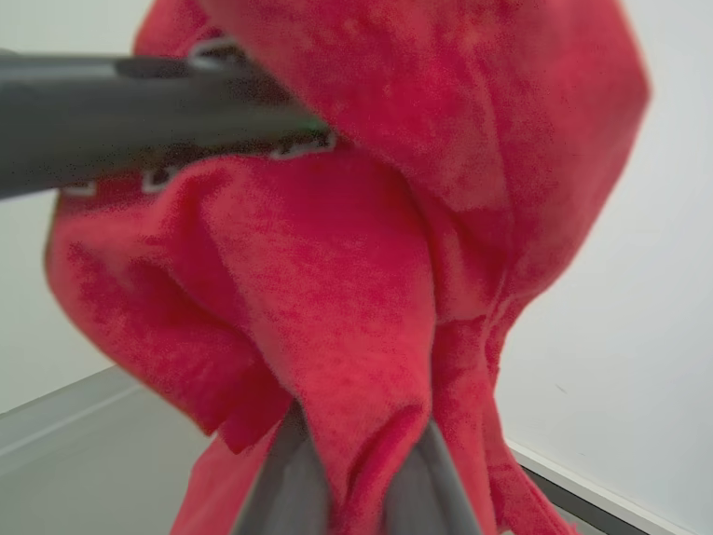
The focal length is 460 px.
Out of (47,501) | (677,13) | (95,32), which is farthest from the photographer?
(95,32)

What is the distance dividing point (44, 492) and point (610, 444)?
29.35 inches

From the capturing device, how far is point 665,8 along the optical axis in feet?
1.418

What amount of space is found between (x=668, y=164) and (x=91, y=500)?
0.764 metres

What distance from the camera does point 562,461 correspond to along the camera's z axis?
2.109 feet

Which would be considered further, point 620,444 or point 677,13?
point 620,444

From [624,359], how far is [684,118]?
28.0 cm

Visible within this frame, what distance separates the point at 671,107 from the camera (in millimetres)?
449

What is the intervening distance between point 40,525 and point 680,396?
2.524ft

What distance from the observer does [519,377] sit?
0.659 metres

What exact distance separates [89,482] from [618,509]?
0.701 m

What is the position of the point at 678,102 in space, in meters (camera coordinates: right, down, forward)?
(0.316, -0.163, 0.444)

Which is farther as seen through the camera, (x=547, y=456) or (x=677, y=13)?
(x=547, y=456)

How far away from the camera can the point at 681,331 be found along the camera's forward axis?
19.35 inches

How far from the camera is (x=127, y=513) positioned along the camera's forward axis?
20.40 inches

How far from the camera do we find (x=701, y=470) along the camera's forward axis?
20.07 inches

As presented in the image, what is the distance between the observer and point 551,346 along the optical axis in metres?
0.609

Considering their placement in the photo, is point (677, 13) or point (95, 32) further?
point (95, 32)

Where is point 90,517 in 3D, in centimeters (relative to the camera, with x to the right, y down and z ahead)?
(-31.7, 29.7, 51.1)

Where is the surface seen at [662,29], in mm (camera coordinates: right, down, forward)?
(295, -230, 439)

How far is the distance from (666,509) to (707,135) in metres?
0.467

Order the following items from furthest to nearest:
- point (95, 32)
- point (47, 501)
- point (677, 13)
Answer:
1. point (95, 32)
2. point (47, 501)
3. point (677, 13)

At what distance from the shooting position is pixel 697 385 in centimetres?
49.3
